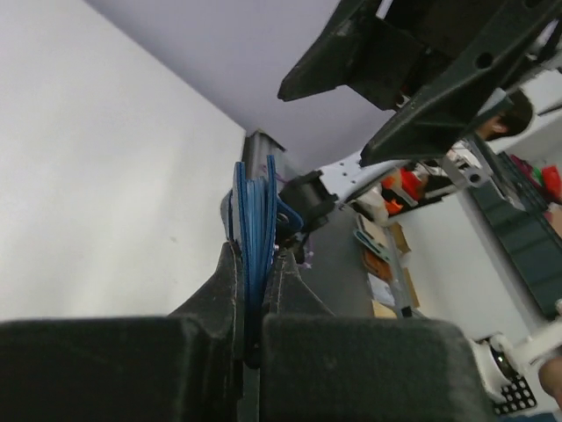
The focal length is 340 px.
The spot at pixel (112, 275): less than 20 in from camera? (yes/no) yes
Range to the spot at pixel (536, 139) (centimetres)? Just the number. 257.9
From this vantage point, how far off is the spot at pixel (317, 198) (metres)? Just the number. 0.539
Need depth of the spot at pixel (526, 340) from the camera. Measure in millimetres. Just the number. 964
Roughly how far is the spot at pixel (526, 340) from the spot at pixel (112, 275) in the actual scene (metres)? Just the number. 1.094
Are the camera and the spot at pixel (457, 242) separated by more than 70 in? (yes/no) yes
